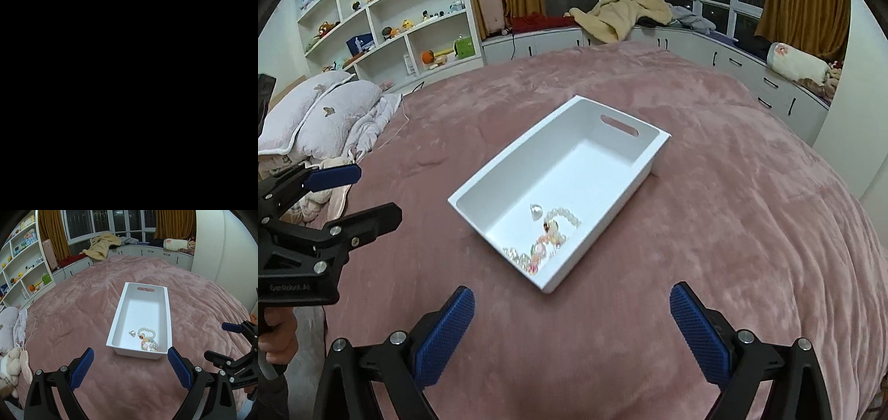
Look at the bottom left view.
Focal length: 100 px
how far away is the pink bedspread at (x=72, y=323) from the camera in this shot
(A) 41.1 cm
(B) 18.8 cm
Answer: (A)
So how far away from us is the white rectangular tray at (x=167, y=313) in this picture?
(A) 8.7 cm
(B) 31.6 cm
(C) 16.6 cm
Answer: (B)
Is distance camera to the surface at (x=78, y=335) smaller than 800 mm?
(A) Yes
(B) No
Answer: (A)
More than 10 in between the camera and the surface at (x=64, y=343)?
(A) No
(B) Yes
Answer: (B)
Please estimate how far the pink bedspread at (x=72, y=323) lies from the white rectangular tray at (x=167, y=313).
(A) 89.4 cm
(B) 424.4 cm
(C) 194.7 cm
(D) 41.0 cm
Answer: (D)
